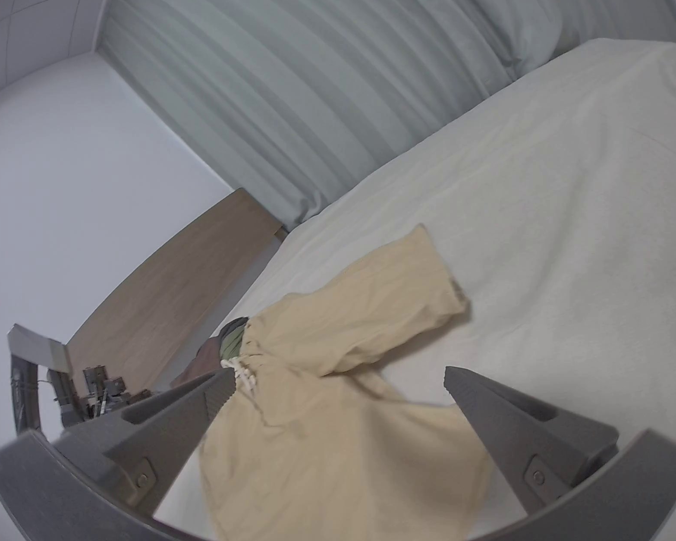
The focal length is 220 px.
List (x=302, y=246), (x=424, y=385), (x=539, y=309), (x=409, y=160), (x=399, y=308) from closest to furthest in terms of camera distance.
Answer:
(x=539, y=309) → (x=424, y=385) → (x=399, y=308) → (x=409, y=160) → (x=302, y=246)

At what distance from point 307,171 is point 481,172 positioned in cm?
103.9

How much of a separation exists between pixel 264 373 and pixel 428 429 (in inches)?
10.80

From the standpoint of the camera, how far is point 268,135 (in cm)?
107.7

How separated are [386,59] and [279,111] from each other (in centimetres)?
60.6

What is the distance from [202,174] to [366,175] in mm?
1081

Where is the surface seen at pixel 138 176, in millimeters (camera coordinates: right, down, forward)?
(-1184, -540, 974)

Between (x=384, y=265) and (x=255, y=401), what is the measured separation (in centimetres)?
29.2

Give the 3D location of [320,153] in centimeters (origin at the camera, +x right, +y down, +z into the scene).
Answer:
(-9.6, -63.1, 111.6)

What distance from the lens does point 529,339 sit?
12.2cm

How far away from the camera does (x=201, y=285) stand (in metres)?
1.028

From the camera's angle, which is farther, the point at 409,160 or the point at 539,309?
the point at 409,160

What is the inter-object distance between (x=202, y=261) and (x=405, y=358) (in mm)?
1179

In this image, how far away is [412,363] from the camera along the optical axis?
0.185m

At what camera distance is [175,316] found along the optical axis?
2.915 ft

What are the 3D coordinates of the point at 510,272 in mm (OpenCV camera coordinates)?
(155, 3, 170)

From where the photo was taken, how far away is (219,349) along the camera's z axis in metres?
0.542

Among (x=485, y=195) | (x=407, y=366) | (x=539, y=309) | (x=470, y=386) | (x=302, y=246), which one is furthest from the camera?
(x=302, y=246)

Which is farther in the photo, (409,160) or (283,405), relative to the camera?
(409,160)

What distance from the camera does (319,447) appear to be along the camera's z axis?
0.601 feet

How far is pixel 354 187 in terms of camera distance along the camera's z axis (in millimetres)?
1102

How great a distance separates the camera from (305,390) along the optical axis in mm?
259
